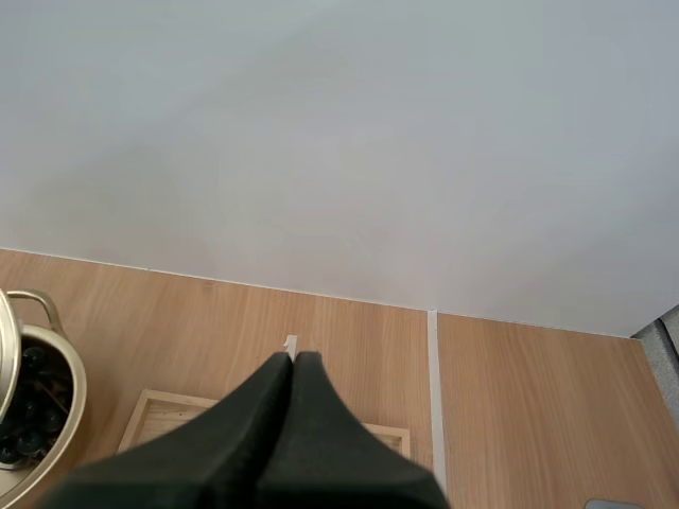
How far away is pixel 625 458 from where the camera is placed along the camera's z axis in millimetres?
423

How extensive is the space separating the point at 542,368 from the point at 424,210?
25.5 centimetres

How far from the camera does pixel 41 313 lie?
1.477ft

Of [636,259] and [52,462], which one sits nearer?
[52,462]

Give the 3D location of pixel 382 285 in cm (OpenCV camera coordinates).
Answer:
(4.7, 3.1, 47.7)

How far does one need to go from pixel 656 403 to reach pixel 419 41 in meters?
0.480

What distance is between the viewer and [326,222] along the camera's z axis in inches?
15.81

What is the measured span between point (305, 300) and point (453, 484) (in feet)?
0.818

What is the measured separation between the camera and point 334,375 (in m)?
0.445

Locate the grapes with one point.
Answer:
[30,403]

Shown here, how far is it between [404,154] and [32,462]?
393 mm

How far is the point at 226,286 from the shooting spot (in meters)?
0.499

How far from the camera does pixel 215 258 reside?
18.38 inches

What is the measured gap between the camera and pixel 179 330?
1.502 feet

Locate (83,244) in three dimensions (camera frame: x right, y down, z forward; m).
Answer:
(-0.300, -0.017, 0.472)

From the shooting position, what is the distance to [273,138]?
32.9 cm

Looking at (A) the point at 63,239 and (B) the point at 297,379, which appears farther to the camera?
(A) the point at 63,239

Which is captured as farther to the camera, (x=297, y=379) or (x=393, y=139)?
(x=393, y=139)
